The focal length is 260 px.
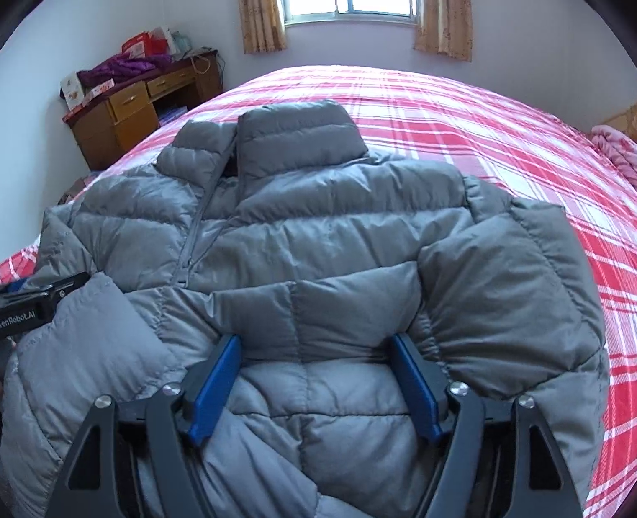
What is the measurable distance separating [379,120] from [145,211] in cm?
30.9

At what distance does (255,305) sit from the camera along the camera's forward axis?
0.118 meters

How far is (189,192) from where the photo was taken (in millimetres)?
185

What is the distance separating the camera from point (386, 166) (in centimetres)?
16.2

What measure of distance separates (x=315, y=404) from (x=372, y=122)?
33.6 cm

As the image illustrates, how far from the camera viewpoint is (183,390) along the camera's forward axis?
69 millimetres

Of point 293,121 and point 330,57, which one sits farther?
point 330,57

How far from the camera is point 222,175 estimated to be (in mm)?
205

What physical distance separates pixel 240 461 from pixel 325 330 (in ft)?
0.221

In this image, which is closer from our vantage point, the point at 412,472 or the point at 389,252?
the point at 412,472

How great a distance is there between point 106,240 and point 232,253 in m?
0.103

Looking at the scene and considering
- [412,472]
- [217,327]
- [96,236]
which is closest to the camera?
[412,472]

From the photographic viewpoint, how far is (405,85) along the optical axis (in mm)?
540

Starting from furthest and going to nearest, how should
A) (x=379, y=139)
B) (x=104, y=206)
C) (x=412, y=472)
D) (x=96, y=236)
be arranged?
(x=379, y=139) > (x=104, y=206) > (x=96, y=236) > (x=412, y=472)

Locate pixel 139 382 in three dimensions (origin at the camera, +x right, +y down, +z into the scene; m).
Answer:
(-0.073, 0.050, 0.078)

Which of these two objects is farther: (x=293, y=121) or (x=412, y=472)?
(x=293, y=121)

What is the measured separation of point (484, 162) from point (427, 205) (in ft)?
0.540

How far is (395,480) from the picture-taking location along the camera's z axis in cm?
6.4

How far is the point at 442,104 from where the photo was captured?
16.18 inches

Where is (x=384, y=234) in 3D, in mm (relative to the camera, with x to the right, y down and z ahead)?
(36, -14, 136)

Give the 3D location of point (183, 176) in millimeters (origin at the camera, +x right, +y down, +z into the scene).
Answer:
(-115, -73, 192)

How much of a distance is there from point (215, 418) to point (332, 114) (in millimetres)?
227

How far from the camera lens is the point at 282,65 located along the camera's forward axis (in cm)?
153.7
